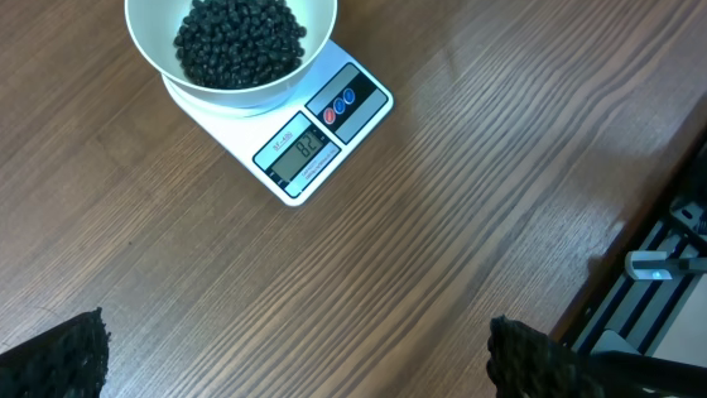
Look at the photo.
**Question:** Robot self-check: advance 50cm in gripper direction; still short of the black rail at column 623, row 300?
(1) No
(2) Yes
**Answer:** (1) No

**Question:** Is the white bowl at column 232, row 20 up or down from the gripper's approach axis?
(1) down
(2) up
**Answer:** (2) up

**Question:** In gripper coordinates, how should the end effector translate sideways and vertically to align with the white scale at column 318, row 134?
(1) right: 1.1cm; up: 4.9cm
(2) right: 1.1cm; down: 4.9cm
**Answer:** (2) right: 1.1cm; down: 4.9cm

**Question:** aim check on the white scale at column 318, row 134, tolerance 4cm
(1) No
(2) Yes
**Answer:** (1) No

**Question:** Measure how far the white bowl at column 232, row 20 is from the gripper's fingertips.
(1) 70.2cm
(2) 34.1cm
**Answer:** (2) 34.1cm

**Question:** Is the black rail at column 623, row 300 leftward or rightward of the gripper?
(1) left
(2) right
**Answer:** (2) right

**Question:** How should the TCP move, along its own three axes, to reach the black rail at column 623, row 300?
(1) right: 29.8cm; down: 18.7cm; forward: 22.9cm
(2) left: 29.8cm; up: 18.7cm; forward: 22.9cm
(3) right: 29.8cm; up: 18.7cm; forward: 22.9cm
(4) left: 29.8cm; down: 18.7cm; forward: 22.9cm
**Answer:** (1) right: 29.8cm; down: 18.7cm; forward: 22.9cm

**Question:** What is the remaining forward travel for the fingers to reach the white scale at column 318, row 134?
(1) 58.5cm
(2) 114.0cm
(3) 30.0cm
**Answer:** (3) 30.0cm

